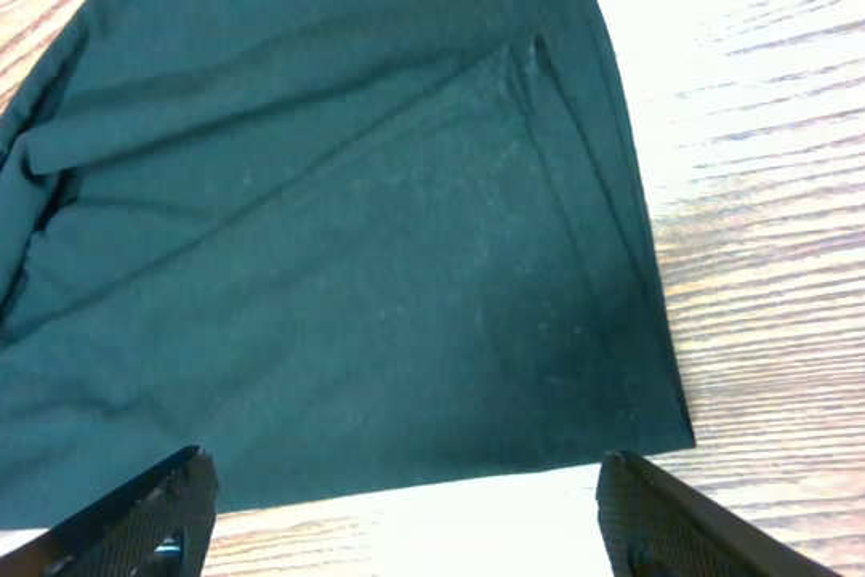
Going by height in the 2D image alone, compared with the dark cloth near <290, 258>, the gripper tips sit lower.
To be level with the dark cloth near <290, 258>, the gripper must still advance 16cm.
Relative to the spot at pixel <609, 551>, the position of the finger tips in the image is higher.
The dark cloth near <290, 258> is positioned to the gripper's left.
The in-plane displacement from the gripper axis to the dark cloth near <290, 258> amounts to 6cm to the left and 2cm down.
